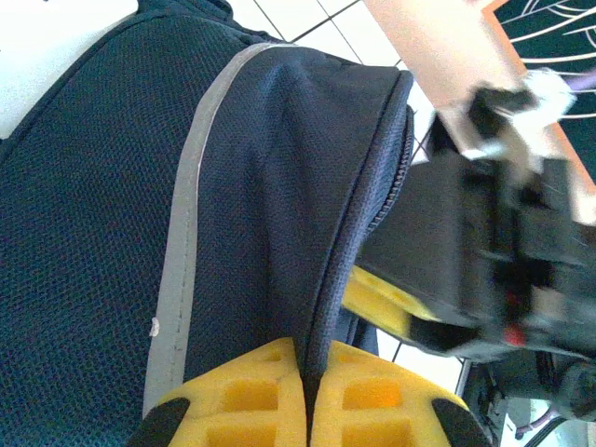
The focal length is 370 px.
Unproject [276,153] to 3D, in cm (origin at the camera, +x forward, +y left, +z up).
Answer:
(13.9, 0.8, 2.7)

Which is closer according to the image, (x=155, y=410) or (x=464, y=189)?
(x=155, y=410)

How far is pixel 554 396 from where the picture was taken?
0.371 metres

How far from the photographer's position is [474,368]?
429 millimetres

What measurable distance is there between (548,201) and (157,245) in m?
0.152

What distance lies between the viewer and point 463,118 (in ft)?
0.612

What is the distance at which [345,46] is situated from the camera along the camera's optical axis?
1.502 ft

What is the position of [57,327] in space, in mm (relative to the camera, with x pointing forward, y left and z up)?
(148, 97, -41)

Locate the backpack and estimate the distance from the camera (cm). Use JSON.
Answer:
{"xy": [113, 186], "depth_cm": 17.2}

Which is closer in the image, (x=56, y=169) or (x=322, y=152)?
(x=322, y=152)

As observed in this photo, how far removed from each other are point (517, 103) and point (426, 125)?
1.208ft

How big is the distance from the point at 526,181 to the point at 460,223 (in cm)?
3.4

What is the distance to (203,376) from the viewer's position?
7.1cm

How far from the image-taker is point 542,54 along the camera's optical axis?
494 mm

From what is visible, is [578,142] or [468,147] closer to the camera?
[468,147]

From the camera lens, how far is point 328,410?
0.061m

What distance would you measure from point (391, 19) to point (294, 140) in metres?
0.523

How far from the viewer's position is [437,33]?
536 mm
